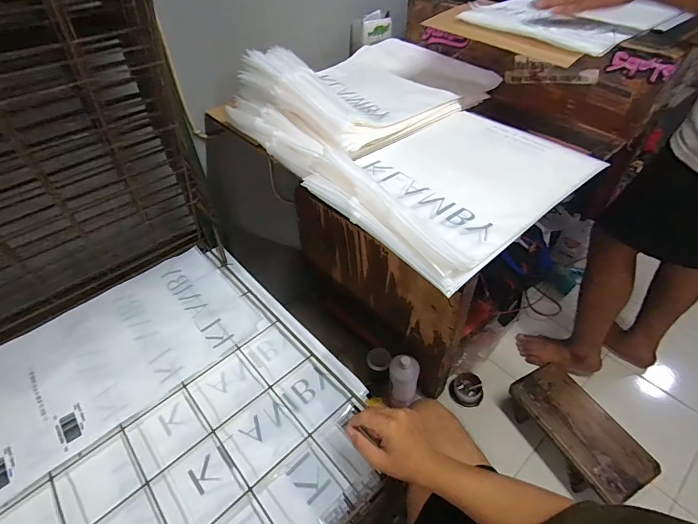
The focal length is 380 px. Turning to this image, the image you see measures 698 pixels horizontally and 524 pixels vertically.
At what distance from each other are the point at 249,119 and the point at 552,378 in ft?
3.485

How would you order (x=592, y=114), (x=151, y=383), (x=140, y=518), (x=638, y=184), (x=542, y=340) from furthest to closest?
1. (x=542, y=340)
2. (x=638, y=184)
3. (x=592, y=114)
4. (x=151, y=383)
5. (x=140, y=518)

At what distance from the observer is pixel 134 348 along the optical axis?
2.224 feet

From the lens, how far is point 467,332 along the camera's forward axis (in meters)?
1.201

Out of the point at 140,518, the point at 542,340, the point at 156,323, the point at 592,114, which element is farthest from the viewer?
the point at 542,340

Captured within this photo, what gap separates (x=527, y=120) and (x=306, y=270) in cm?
93.1

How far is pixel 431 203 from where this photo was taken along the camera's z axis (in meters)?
0.592

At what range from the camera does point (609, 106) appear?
0.758 m

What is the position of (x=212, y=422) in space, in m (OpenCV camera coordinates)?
(-0.217, 0.255, 0.602)

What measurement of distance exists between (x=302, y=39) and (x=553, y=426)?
1262 mm

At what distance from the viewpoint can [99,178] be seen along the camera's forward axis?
0.648 metres

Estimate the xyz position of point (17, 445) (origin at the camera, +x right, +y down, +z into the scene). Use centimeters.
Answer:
(-50.2, 27.8, 57.3)

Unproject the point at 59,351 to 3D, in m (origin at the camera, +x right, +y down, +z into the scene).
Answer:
(-0.518, 0.161, 0.678)

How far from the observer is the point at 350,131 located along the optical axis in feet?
2.186

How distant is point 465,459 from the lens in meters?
0.553

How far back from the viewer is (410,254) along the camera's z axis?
49.3 centimetres

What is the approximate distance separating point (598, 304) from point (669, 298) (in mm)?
192

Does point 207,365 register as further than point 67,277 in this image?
No

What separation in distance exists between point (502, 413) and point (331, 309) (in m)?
0.707

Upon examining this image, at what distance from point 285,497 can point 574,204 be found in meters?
1.554

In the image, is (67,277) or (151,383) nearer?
(151,383)

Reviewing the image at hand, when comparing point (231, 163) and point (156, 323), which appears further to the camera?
point (231, 163)

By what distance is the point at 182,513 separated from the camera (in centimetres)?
51.4
